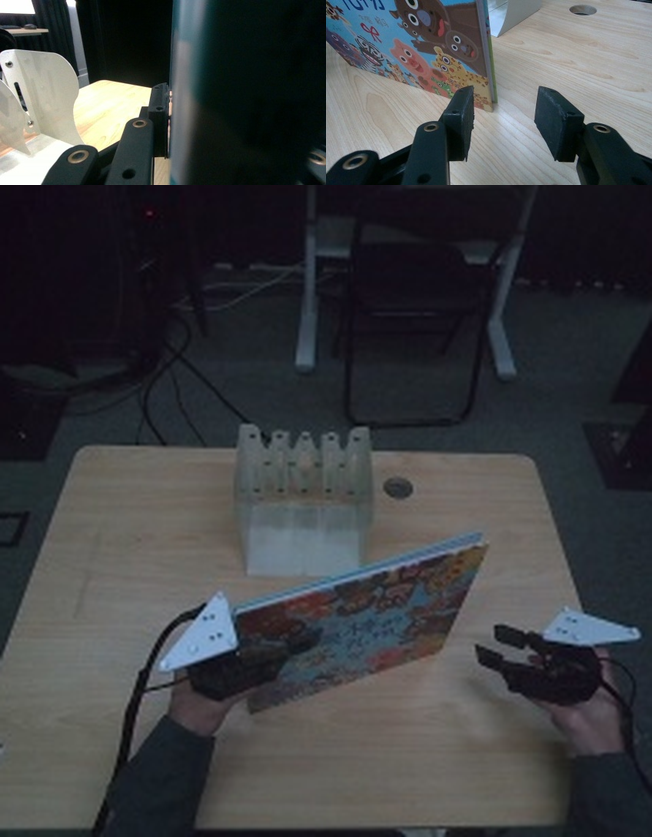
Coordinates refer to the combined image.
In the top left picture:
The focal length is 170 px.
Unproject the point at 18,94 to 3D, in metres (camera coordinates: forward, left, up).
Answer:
(0.337, 0.295, -0.003)

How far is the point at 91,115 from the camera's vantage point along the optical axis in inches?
16.38

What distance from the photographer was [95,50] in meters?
1.363

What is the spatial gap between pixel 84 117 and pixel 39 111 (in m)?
0.101

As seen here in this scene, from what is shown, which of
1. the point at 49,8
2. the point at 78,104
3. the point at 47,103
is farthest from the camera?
the point at 49,8

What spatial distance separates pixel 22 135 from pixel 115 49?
118.4 centimetres

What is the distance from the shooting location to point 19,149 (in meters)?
0.270

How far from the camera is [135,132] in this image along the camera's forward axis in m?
0.069

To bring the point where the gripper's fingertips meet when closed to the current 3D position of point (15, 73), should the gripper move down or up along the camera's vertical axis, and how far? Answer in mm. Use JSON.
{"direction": "up", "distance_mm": 41}

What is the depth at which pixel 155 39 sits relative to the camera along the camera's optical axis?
3.797ft

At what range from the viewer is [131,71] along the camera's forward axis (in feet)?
4.394

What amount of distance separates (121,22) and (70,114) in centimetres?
112.5

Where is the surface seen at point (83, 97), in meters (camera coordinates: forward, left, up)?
(0.508, 0.243, -0.015)

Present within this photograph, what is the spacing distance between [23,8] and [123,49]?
948mm

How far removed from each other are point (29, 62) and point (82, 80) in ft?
7.292

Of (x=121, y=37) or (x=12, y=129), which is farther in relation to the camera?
(x=121, y=37)

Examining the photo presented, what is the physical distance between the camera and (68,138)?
31.2 cm

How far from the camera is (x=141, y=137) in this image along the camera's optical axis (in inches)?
2.62

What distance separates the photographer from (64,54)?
205.3cm

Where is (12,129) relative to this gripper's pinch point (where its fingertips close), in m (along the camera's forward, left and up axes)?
(0.139, 0.239, -0.049)

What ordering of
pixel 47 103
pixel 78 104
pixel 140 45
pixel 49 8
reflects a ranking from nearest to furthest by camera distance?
1. pixel 47 103
2. pixel 78 104
3. pixel 140 45
4. pixel 49 8

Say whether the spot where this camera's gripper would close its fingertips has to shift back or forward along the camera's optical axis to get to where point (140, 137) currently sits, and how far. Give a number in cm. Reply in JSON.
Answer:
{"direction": "back", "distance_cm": 4.7}

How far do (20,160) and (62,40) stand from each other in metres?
2.111

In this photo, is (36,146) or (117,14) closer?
(36,146)

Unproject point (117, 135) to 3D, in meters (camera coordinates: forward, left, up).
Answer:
(0.346, 0.095, -0.088)

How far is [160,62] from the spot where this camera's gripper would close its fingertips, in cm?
109.9

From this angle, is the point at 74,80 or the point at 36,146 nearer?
the point at 74,80
